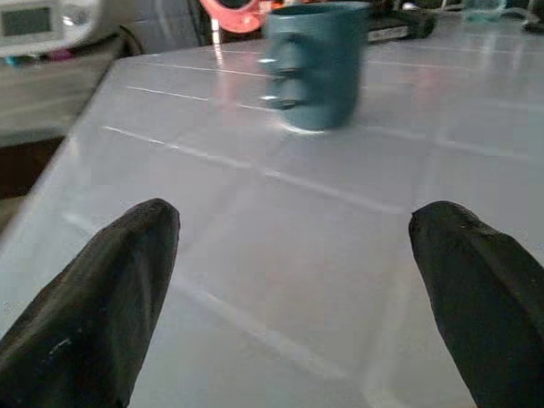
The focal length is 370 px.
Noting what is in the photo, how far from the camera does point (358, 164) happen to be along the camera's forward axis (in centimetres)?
24.8

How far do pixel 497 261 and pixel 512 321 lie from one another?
0.45 inches

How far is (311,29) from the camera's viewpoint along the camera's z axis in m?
0.24

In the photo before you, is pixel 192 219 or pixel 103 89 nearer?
pixel 192 219

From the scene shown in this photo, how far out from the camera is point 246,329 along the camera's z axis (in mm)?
145

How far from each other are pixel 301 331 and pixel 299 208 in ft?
0.27

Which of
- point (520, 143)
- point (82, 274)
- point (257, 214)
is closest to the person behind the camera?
point (82, 274)

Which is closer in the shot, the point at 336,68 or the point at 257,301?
the point at 257,301

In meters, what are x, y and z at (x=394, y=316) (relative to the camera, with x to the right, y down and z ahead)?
(0.047, 0.044, 0.144)

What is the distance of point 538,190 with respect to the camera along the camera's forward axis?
208mm

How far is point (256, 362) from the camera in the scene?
13.2 cm

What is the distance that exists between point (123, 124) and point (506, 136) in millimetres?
330

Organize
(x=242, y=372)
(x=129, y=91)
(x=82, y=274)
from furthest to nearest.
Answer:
(x=129, y=91) → (x=242, y=372) → (x=82, y=274)

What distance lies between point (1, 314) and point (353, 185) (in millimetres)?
192

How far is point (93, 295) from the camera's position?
0.06 m

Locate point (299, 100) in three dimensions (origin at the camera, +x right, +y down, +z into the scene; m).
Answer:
(0.020, -0.077, 0.273)

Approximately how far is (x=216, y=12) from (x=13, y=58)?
16.00 inches

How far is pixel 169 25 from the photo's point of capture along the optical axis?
0.76m

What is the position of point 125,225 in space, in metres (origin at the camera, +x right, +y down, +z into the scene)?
(-0.032, 0.005, 0.080)

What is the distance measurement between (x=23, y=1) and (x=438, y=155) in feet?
2.60

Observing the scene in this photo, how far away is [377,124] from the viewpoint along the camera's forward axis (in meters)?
0.30

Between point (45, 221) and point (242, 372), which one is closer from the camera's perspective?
point (242, 372)

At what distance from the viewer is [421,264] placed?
9.7 cm
